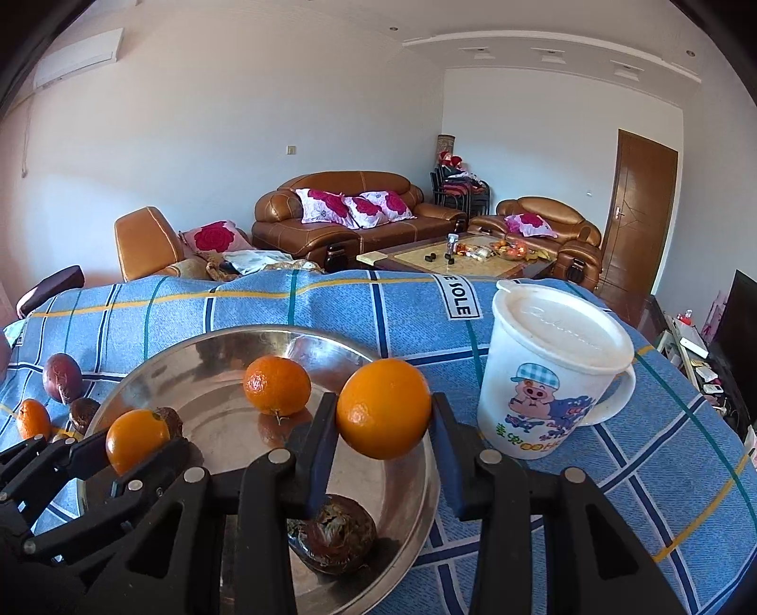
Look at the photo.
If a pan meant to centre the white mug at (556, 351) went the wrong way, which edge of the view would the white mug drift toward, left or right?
right
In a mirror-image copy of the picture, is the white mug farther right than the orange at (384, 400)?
no
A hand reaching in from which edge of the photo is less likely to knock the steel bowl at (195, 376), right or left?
right
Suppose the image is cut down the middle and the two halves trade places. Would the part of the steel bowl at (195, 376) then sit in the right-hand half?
yes
